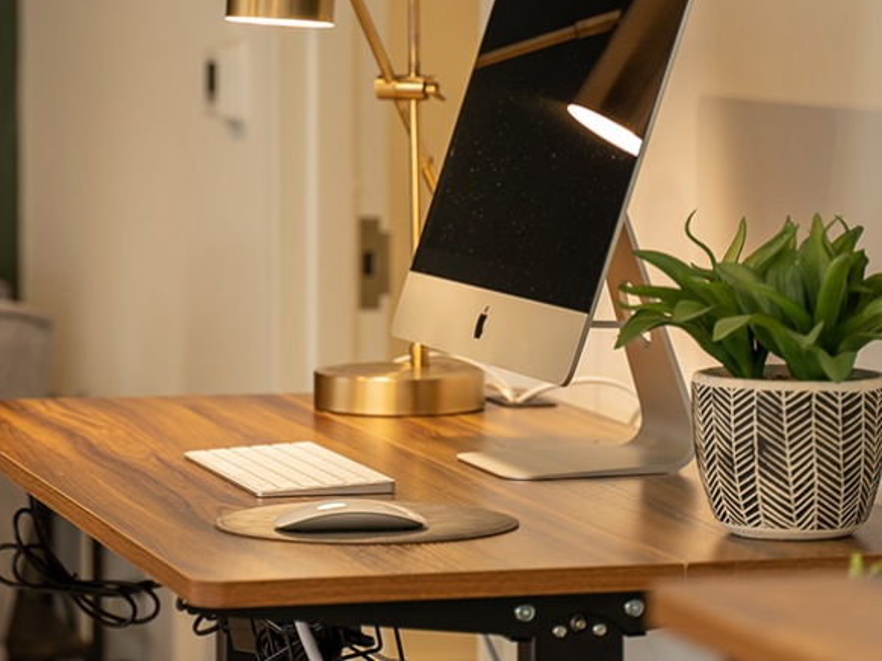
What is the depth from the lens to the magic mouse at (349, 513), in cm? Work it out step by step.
Edges: (276, 518), (424, 518)
Real size across the line of sight ~ 11.1 cm
Size in the image = 424 - 276 = 148 px
Focal length ~ 3130 px
Depth = focal length * real size / size in the image = 3130 * 11.1 / 148 = 234.8 cm
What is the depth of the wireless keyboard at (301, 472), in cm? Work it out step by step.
Edges: (185, 453), (393, 491)
Real size across the line of sight ~ 17.4 cm
Size in the image = sqrt((393 - 185)**2 + (491 - 453)**2) = 211 px
Depth = focal length * real size / size in the image = 3130 * 17.4 / 211 = 258.1 cm
